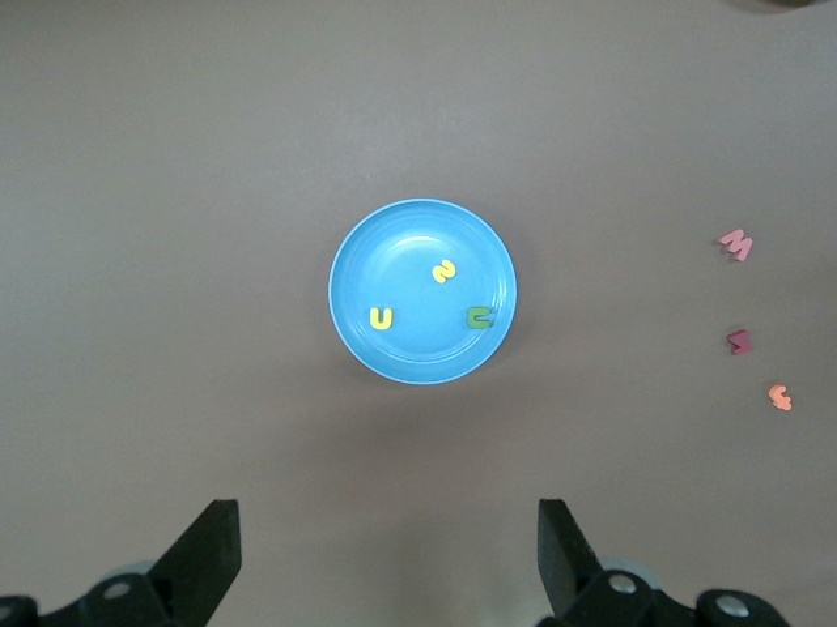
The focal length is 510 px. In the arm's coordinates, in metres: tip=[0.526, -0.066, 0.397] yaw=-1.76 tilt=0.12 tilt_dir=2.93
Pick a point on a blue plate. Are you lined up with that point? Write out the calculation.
Blue plate: at (423, 284)
Going straight down, the gripper lands at: (413, 302)
Gap right in the picture ≈ 0.011 m
Gap up in the picture ≈ 0.019 m
Picture right, in the arm's axes = (cos(yaw), sin(yaw)) = (cos(-1.76), sin(-1.76)) = (-0.188, -0.982)
Picture up, in the arm's axes = (-sin(yaw), cos(yaw)) = (0.982, -0.188)
Move = gap right * picture right + gap up * picture up = 0.011 * (-0.188, -0.982) + 0.019 * (0.982, -0.188) = (0.017, -0.014) m
New position = tip + move = (0.526, -0.066) + (0.017, -0.014) = (0.543, -0.080) m
Length of the move = sqrt(0.017^2 + (-0.014)^2) = 0.022 m
Lined up (within 0.02 m)? 0.022 >= 0.02, so no
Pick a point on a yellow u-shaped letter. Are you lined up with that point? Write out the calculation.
Yellow u-shaped letter: at (379, 323)
Going straight down, the gripper lands at: (413, 302)
Gap right in the picture ≈ -0.037 m
Gap up in the picture ≈ -0.022 m
Picture right, in the arm's axes = (cos(yaw), sin(yaw)) = (cos(-1.76), sin(-1.76)) = (-0.188, -0.982)
Picture up, in the arm's axes = (-sin(yaw), cos(yaw)) = (0.982, -0.188)
Move = gap right * picture right + gap up * picture up = -0.037 * (-0.188, -0.982) + (-0.022) * (0.982, -0.188) = (-0.015, 0.040) m
New position = tip + move = (0.526, -0.066) + (-0.015, 0.040) = (0.511, -0.026) m
Length of the move = sqrt((-0.015)^2 + 0.040^2) = 0.043 m
Lined up (within 0.02 m)? 0.043 >= 0.02, so no
